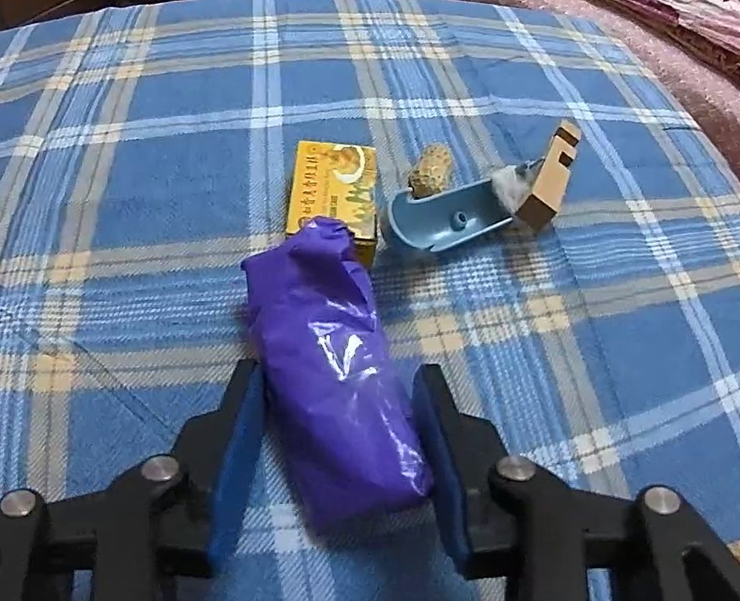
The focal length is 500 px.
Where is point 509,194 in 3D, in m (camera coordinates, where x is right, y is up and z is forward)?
(0.047, 0.035, 0.159)

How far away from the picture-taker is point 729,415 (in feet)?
0.453

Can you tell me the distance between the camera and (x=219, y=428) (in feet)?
0.301

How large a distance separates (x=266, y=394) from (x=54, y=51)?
0.229 metres

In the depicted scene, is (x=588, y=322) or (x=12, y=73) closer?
(x=588, y=322)

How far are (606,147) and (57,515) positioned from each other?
24.1cm

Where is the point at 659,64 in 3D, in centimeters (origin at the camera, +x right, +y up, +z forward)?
(37.1, 28.4, 49.0)

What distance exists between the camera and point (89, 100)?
0.183 meters

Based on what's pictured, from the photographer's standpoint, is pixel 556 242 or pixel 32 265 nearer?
pixel 32 265

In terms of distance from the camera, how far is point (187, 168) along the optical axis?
0.548 feet

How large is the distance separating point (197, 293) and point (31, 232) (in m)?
0.071

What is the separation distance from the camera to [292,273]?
0.124m

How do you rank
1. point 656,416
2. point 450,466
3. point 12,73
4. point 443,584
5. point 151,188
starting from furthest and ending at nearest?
point 12,73 → point 151,188 → point 656,416 → point 443,584 → point 450,466

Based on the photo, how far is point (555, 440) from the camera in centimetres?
13.0

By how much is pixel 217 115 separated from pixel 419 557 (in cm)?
17.4

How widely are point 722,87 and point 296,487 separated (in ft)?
2.165

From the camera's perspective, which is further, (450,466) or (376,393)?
(376,393)

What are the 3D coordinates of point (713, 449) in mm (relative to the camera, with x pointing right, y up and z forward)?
(116, -53, 131)

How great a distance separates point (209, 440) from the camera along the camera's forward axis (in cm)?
8.8

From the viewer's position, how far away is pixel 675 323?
15.6 cm

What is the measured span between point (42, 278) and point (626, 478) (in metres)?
0.192

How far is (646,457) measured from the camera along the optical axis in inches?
5.08

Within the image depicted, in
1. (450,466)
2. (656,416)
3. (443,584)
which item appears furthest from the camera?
(656,416)
